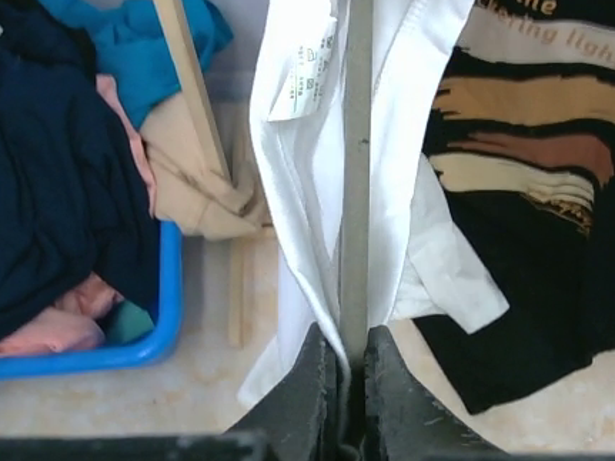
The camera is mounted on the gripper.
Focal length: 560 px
| farther one between point [277, 47] and point [0, 304] | Point [0, 304] |
| Euclidean point [514, 184]–point [22, 421] | 21.4 in |
| depth to point [555, 301] | 22.0 in |
| range to point [22, 421] | 22.3 in |
| point [351, 154] distance to camera | 5.5 in |
